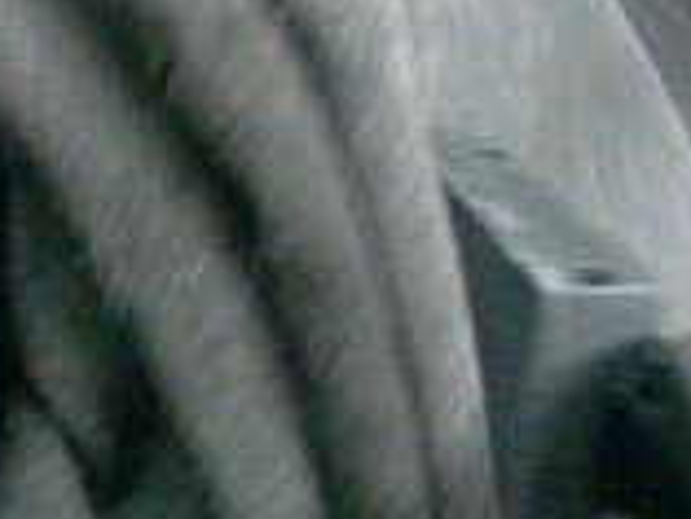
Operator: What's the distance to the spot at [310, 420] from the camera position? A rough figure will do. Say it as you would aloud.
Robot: Nine centimetres
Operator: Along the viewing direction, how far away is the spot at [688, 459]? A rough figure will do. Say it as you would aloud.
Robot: Seven centimetres
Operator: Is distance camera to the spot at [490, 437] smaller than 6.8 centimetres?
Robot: No
